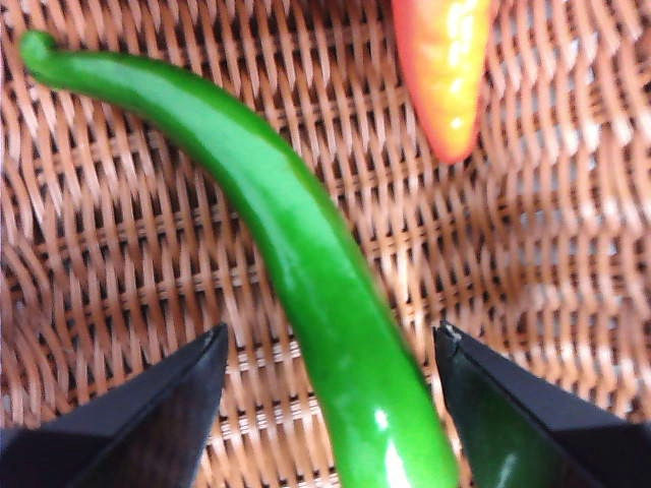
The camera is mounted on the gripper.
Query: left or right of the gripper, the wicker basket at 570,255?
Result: The wicker basket at 570,255? right.
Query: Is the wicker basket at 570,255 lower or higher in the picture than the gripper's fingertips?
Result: In the picture, the wicker basket at 570,255 appears higher than the gripper's fingertips.
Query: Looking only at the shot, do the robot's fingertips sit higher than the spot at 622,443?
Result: Yes.
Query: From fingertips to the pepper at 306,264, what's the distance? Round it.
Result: approx 3 cm
